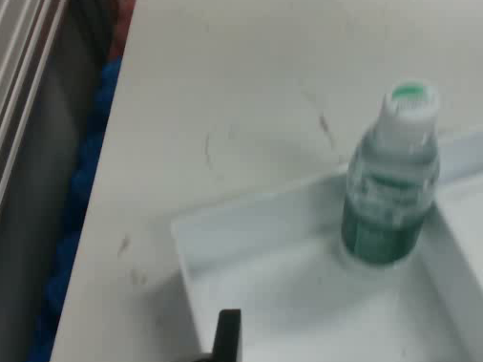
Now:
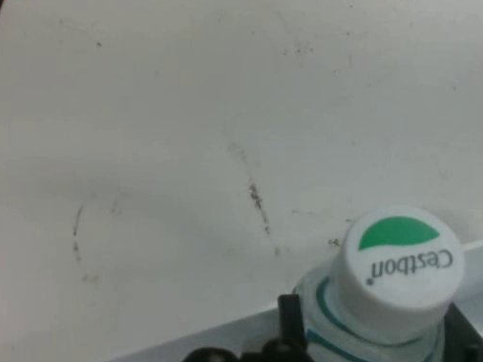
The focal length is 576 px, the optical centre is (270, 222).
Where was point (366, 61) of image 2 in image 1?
[396, 30]
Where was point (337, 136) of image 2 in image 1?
[377, 82]
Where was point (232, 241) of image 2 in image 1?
[309, 151]
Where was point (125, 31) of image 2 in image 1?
[224, 17]
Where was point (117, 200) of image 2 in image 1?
[231, 128]
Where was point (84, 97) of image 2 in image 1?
[201, 63]
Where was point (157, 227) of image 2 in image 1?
[259, 144]
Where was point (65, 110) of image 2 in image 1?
[190, 72]
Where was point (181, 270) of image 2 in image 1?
[277, 170]
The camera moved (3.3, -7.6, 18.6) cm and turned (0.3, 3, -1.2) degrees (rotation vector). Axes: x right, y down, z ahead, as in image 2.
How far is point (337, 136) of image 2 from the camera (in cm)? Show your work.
Same point in image 1: (377, 82)
Lens distortion: small
Without the rotation = (377, 82) rotated by (-0.3, -3, 1.2) degrees = (349, 88)
Disparity in y = 88 - 136 = -48 px
Pixels from centre = 88 - 222 = -134 px
Depth = (focal length * move down - pixels from centre * move ahead) / disparity = (576 * (-7.6) - (-134) * 18.6) / (-48) = (-4377.6 - (-2492.4)) / (-48) = -1885.2 / (-48) = 39.3 cm
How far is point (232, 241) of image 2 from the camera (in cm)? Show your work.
Same point in image 1: (309, 151)
Lens distortion: small
Without the rotation = (309, 151) rotated by (-0.3, -3, 1.2) degrees = (280, 155)
Disparity in y = 155 - 241 = -86 px
Pixels from centre = 155 - 222 = -67 px
Depth = (focal length * move down - pixels from centre * move ahead) / disparity = (576 * (-7.6) - (-67) * 18.6) / (-86) = (-4377.6 - (-1246.2)) / (-86) = -3131.4 / (-86) = 36.4 cm
